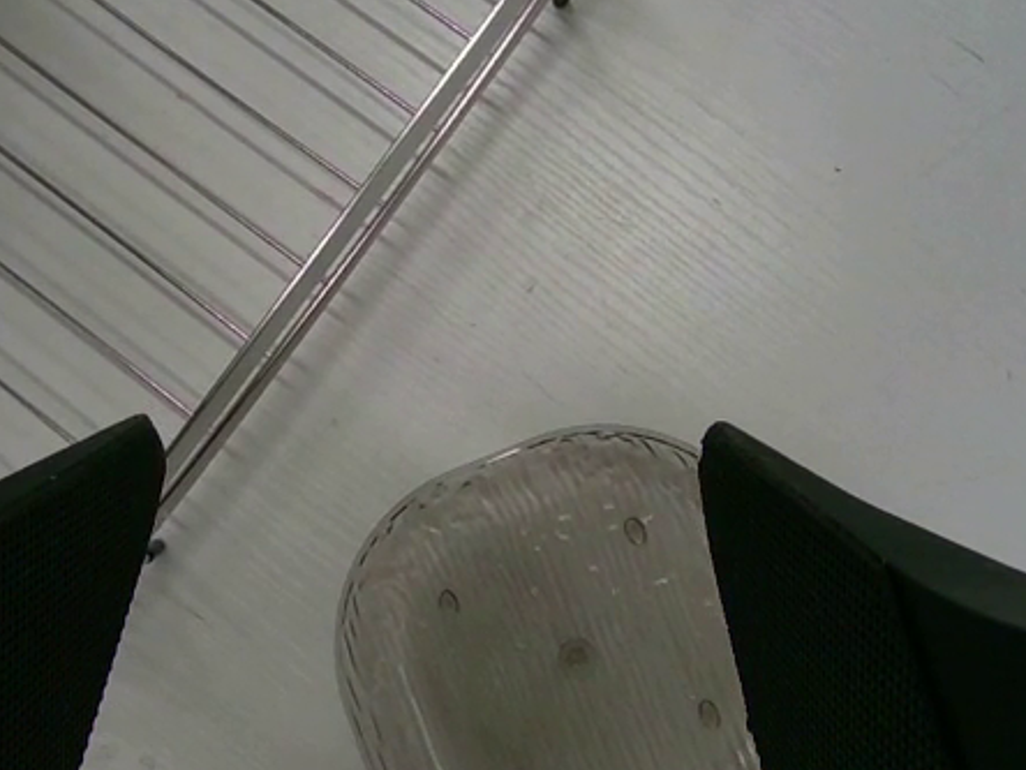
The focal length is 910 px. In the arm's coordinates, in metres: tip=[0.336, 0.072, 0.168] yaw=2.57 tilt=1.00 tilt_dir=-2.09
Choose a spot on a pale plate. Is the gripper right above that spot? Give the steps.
Pale plate: pixel (558, 662)
Spot straight below the gripper: (487, 445)
Gap right in the picture ~ 0.023 m
Gap up in the picture ~ -0.071 m
Picture right, in the arm's axes = (cos(yaw), sin(yaw)) = (cos(2.57), sin(2.57)) = (-0.841, 0.541)
Picture up, in the arm's axes = (-sin(yaw), cos(yaw)) = (-0.541, -0.841)
Move = gap right * picture right + gap up * picture up = 0.023 * (-0.841, 0.541) + (-0.071) * (-0.541, -0.841) = (0.019, 0.072) m
Target = tip + move = (0.336, 0.072) + (0.019, 0.072) = (0.355, 0.144) m
Distance to move = sqrt(0.019**2 + 0.072**2) = 0.074 m
Lined up (within 0.02 m)? 0.074 >= 0.02, so no
